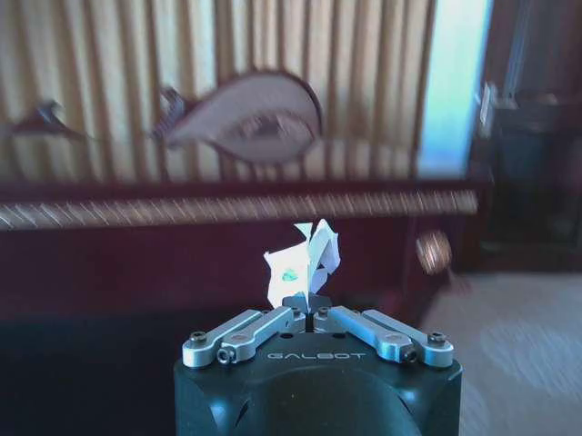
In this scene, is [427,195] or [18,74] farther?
[18,74]

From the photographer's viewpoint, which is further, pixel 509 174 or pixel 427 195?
pixel 509 174

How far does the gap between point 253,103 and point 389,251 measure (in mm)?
1401

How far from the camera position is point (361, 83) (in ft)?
7.185

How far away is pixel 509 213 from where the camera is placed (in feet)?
5.684

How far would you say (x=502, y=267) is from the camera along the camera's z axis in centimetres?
180.7

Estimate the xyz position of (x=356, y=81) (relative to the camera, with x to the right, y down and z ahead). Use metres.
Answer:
(0.423, -0.860, 2.188)

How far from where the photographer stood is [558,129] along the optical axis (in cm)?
156.5

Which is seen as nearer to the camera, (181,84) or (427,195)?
(427,195)

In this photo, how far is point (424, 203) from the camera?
415mm

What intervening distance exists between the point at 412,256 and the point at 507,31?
58.54 inches

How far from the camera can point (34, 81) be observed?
1.954 meters

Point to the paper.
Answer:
(305, 262)

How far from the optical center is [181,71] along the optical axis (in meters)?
2.042

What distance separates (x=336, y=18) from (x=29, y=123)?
169.4 centimetres

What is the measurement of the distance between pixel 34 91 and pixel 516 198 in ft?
8.557

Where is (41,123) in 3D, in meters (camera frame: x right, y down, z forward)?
(-1.106, -0.434, 1.582)

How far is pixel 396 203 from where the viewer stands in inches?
16.12
